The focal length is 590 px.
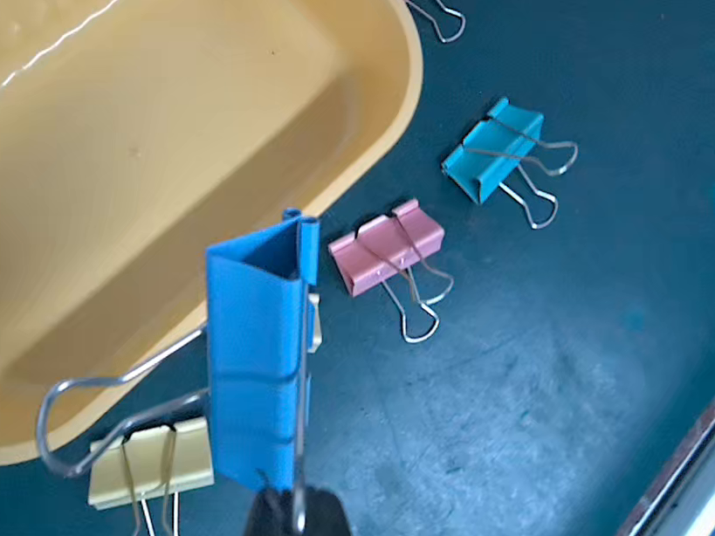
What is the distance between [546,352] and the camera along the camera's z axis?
0.32 metres

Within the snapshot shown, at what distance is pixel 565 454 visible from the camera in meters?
0.32

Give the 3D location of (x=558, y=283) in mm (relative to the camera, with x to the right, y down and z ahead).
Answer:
(103, 5, 321)

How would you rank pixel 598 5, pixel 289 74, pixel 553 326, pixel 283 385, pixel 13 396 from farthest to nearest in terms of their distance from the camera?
pixel 598 5, pixel 553 326, pixel 289 74, pixel 13 396, pixel 283 385

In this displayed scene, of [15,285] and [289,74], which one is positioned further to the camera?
[289,74]

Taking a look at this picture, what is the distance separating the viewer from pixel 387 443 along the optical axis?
0.971ft

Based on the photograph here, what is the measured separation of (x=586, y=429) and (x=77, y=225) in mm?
267

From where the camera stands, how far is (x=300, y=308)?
0.08 meters

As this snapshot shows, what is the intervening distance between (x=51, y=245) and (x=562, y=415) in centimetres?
26.2

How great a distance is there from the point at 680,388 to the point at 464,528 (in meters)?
0.13

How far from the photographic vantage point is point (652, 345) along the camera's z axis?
1.081ft

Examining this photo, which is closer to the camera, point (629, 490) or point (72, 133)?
point (72, 133)

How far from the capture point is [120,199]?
0.27m

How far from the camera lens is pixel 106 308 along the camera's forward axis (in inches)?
10.55

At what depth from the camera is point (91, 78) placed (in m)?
0.27

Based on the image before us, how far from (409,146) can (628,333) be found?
0.14m

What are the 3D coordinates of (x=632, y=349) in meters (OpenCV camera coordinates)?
(0.140, 0.037, 0.327)
